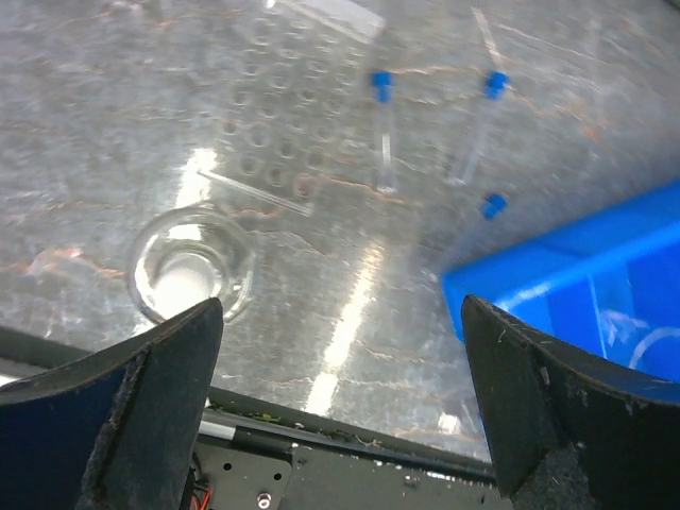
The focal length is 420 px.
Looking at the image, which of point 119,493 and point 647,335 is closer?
point 119,493

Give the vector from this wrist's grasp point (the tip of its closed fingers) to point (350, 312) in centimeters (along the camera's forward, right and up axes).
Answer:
(17.4, 0.5, -2.5)

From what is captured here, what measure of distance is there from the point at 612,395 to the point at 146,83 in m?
0.297

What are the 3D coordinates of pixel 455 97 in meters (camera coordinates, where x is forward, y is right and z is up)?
(0.310, 0.082, 0.119)

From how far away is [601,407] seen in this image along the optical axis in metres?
0.069

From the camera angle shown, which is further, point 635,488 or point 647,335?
point 647,335

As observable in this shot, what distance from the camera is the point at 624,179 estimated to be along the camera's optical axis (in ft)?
1.156

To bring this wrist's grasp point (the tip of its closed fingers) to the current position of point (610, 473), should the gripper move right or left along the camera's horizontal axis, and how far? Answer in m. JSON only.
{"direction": "right", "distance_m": 0.045}

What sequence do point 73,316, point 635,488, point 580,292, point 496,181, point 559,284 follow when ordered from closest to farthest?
point 635,488 → point 559,284 → point 73,316 → point 580,292 → point 496,181

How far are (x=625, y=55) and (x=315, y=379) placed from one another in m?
0.360

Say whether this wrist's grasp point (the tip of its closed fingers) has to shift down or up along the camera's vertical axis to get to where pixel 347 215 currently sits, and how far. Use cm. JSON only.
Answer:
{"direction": "up", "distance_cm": 4.9}

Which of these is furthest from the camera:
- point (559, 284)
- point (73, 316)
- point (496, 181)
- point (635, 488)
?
point (496, 181)

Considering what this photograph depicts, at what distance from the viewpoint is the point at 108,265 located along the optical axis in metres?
0.282

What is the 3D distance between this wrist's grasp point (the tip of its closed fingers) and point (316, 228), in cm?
16.3

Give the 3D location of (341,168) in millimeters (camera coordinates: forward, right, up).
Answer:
(302, -3, 64)

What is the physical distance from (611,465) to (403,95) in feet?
0.918

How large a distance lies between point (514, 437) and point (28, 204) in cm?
30.7

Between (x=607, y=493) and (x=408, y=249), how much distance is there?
10.13 inches

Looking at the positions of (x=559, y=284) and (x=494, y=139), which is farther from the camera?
(x=494, y=139)

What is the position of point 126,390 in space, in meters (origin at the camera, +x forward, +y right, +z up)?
(0.085, -0.045, -0.028)

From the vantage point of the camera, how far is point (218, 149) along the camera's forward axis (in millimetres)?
283

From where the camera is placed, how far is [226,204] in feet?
0.954

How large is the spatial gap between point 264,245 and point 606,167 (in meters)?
0.290

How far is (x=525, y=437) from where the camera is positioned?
0.320 feet

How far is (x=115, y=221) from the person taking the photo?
278 millimetres

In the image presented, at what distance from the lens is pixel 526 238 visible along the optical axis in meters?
0.343

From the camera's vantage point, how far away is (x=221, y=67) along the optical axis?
275 millimetres
